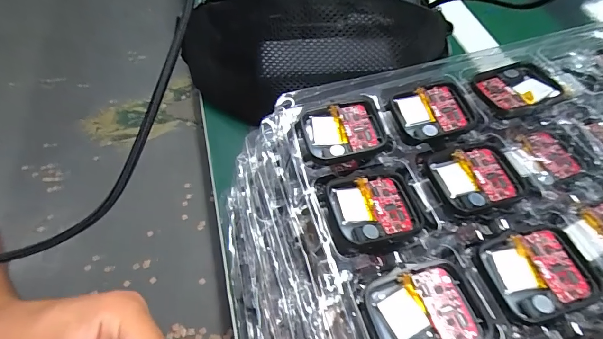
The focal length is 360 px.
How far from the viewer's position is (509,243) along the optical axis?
16.7 cm

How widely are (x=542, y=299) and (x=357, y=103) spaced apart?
5.01 inches

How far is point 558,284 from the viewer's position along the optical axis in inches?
6.15

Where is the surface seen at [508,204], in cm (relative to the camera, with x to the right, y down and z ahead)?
(10.1, 1.7, 17.8)

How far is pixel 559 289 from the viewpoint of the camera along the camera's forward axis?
155 mm

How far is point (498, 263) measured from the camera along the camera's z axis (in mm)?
164

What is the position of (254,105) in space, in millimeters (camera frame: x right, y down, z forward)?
(-44, -60, 343)

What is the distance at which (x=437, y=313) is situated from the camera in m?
0.15

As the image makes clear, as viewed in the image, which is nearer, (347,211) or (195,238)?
(347,211)

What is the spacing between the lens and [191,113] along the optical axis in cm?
128.1

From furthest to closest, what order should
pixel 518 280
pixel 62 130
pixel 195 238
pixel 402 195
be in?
pixel 62 130, pixel 195 238, pixel 402 195, pixel 518 280

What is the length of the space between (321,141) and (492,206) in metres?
0.09

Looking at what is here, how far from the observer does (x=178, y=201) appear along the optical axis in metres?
1.12

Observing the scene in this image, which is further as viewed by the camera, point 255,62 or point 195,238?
point 195,238

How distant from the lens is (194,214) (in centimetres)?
106.7

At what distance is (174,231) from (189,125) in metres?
0.38

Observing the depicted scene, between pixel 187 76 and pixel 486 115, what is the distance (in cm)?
124.5

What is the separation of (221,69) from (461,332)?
29.7 centimetres

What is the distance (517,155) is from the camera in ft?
0.66

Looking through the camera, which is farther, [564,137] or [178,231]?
[178,231]

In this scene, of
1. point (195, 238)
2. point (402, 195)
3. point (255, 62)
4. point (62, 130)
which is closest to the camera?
point (402, 195)

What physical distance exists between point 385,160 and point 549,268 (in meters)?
0.09

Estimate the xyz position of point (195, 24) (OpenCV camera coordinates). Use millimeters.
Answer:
(-107, -146, 367)
